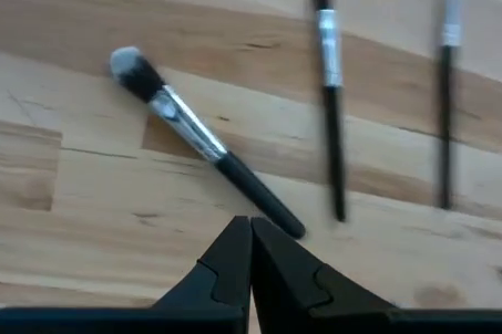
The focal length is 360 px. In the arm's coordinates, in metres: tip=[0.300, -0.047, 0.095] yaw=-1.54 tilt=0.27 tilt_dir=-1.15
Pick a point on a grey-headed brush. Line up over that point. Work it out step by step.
Grey-headed brush: pixel (195, 137)
Where the gripper would land: (196, 166)
Gap right in the picture ≈ -0.001 m
Gap up in the picture ≈ 0.017 m
Picture right, in the arm's axes = (cos(yaw), sin(yaw)) = (cos(-1.54), sin(-1.54)) = (0.031, -1.000)
Picture up, in the arm's axes = (-sin(yaw), cos(yaw)) = (1.000, 0.031)
Move = gap right × picture right + gap up × picture up = -0.001 × (0.031, -1.000) + 0.017 × (1.000, 0.031) = (0.017, 0.002) m
Target = tip + move = (0.300, -0.047) + (0.017, 0.002) = (0.317, -0.045) m
Length of the move = √(0.017² + 0.002²) = 0.017 m
Already lined up (within 0.02 m)? 0.017 < 0.02, so yes
